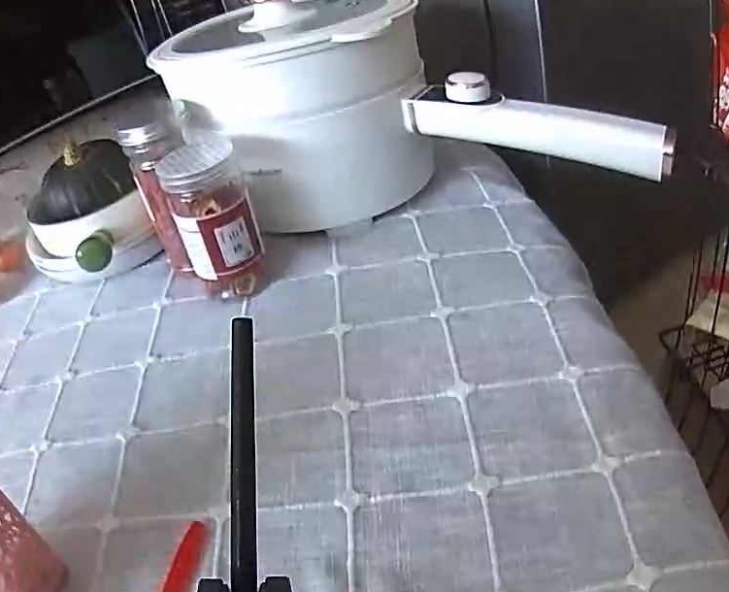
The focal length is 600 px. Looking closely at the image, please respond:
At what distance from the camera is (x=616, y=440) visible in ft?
1.03

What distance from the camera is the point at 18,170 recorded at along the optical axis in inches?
23.11

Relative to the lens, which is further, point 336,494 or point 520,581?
point 336,494

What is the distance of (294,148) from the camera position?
1.500ft

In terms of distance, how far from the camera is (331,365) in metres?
0.40

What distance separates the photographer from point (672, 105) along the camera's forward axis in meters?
0.74

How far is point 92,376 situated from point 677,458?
408 mm

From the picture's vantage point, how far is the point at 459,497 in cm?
30.2

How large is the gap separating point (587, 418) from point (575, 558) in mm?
92

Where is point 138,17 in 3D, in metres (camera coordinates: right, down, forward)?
(-0.238, -0.340, 0.614)

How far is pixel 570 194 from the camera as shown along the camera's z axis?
68.5 centimetres

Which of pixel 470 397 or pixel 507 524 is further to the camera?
pixel 470 397

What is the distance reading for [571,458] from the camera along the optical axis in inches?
12.20

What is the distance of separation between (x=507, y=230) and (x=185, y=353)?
0.910 ft

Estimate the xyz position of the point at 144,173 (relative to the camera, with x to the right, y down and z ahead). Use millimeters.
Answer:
(-168, -104, 449)

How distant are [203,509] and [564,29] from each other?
1.863 feet

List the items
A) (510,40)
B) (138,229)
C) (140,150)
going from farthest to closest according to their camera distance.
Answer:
1. (510,40)
2. (138,229)
3. (140,150)

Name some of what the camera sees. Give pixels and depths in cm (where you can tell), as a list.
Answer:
- microwave [12, 41]: 54.9 cm
- black chopstick [243, 441]
